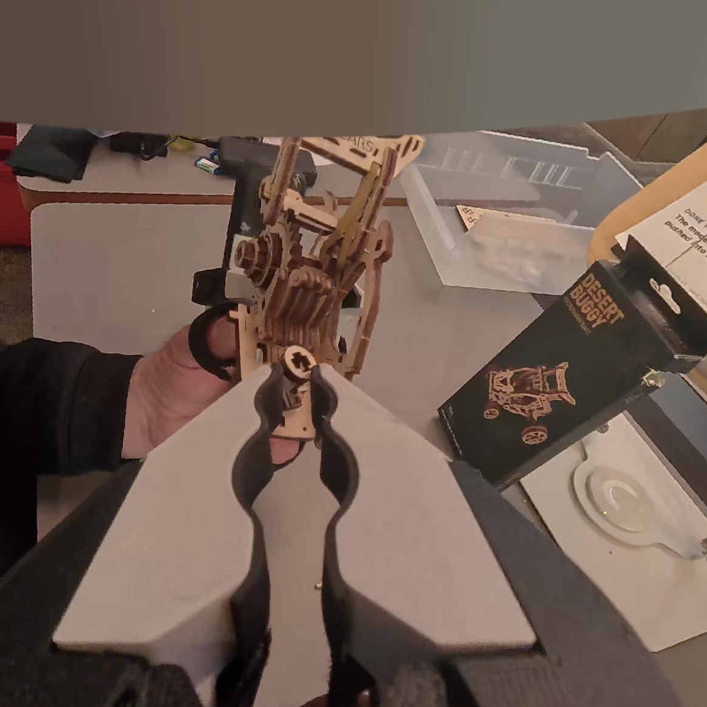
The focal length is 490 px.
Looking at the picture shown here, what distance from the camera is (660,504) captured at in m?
0.47

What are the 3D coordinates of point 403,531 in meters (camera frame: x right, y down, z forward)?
(0.008, 0.030, 0.078)

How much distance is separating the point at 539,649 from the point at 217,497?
0.175 ft

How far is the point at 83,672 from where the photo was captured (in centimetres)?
5.2

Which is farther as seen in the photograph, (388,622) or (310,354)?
(310,354)

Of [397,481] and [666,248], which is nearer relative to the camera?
[397,481]

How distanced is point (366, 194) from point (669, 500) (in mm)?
461

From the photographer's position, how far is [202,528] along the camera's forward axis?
7.4 centimetres

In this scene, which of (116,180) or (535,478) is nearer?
(535,478)

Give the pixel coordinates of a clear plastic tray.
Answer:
(501, 217)

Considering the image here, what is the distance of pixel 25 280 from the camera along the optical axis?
1312 mm

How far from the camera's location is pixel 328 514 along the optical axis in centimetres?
36.9

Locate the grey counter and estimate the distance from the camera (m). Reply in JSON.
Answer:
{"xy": [123, 274], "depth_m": 0.487}

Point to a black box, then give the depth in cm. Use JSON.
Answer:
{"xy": [577, 369], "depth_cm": 36.2}

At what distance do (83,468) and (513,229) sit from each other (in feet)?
1.59

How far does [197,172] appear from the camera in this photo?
647 mm

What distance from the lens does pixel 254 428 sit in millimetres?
100

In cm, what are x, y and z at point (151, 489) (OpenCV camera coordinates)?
(-3.6, 2.5, 8.1)

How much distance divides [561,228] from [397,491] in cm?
56.3

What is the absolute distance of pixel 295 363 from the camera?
15.3 cm
